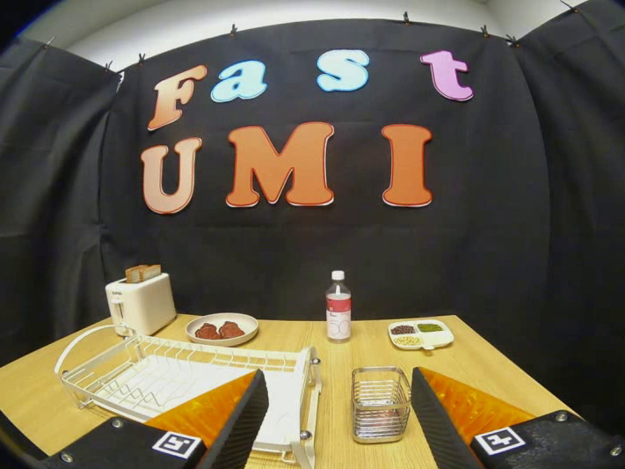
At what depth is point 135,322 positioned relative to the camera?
2.046 ft

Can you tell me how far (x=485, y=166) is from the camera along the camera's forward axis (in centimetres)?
77.3

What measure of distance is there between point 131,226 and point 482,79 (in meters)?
1.48

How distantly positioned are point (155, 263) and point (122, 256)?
190mm

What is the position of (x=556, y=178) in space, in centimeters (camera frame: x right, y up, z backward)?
(77.4, 23.2, -66.4)

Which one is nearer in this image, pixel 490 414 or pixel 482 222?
pixel 490 414

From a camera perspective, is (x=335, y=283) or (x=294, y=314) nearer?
(x=335, y=283)

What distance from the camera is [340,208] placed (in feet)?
2.80

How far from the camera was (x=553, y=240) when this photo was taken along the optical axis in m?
0.69

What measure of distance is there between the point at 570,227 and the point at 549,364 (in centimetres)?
52.8

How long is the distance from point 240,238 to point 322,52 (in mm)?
823

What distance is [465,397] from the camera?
3.59 inches

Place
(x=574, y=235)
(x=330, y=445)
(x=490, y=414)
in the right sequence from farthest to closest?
(x=574, y=235) → (x=330, y=445) → (x=490, y=414)

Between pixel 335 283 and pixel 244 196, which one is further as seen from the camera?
pixel 244 196

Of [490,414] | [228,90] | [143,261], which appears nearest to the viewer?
[490,414]

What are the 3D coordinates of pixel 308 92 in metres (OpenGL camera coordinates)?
(-0.025, 0.550, -0.867)

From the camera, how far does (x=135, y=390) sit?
0.37m

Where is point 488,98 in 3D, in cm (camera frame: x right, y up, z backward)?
(59.2, 56.6, -76.1)

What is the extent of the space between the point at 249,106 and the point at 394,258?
2.491 feet

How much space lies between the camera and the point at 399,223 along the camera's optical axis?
82.4cm

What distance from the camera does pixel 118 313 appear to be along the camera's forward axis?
24.47 inches

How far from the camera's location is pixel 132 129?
101.3 centimetres

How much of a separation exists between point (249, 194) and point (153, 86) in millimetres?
832
